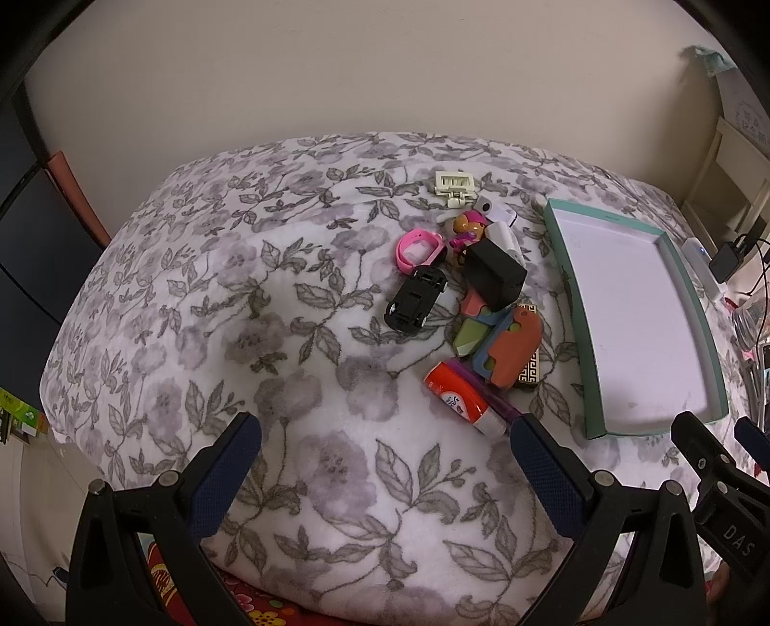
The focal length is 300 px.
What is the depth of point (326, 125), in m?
0.51
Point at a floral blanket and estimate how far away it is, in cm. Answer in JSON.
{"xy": [244, 290], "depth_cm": 31.3}
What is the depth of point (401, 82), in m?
0.41
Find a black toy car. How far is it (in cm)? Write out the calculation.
Pixel: (407, 311)
Opposite edges: (399, 289), (431, 308)
Apparent span = √((431 - 399)² + (308 - 289)²) = 37 px
Real span ≈ 3.3 cm
Depth = focal length · real span / apparent span = 300 · 3.3 / 37 = 26.8 cm
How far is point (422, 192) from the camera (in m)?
0.37
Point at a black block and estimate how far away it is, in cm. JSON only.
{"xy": [490, 270], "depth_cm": 22.4}
